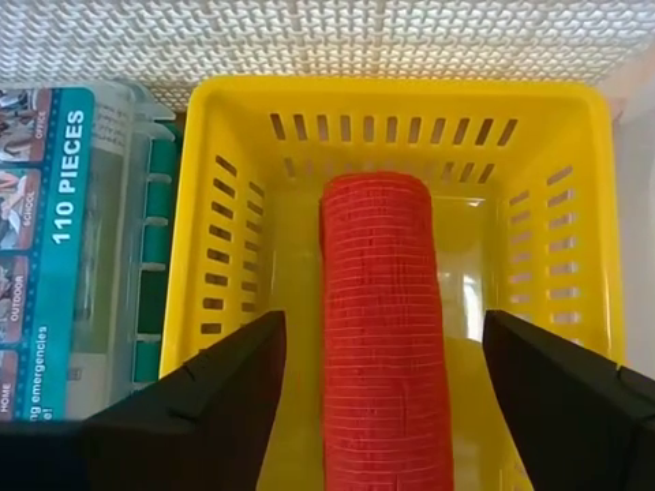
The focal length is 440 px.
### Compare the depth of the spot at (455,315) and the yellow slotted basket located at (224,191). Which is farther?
spot at (455,315)

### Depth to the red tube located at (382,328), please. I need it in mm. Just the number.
125

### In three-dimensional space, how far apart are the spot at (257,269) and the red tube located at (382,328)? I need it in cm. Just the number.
5.4

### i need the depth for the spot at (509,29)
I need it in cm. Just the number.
11.5

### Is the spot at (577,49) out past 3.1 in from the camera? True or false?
True.

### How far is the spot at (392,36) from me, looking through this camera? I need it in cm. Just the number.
12.1

